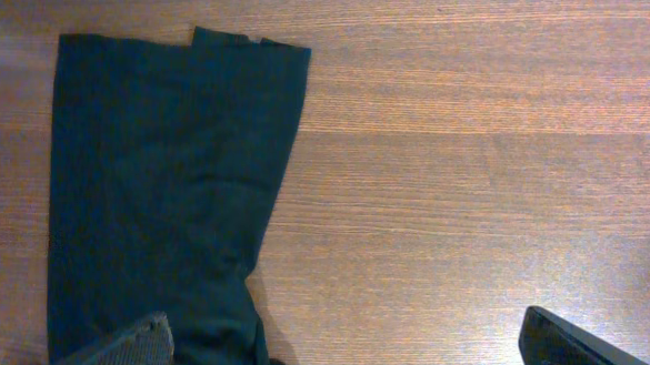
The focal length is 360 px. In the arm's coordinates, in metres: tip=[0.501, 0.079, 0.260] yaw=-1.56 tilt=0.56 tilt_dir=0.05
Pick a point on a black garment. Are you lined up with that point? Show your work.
Black garment: pixel (176, 122)
Spot straight below the gripper: (354, 260)
Error right in the picture ≈ -0.184 m
Error up in the picture ≈ 0.139 m
Picture right, in the arm's axes = (cos(yaw), sin(yaw)) = (cos(-1.56), sin(-1.56)) = (0.011, -1.000)
Picture up, in the arm's axes = (-sin(yaw), cos(yaw)) = (1.000, 0.011)
Move = error right × picture right + error up × picture up = -0.184 × (0.011, -1.000) + 0.139 × (1.000, 0.011) = (0.137, 0.186) m
Target = tip + move = (0.501, 0.079) + (0.137, 0.186) = (0.638, 0.265) m
Distance to move = √(0.137² + 0.186²) = 0.231 m
Lined up (within 0.02 m)? 0.231 ≥ 0.02, so no
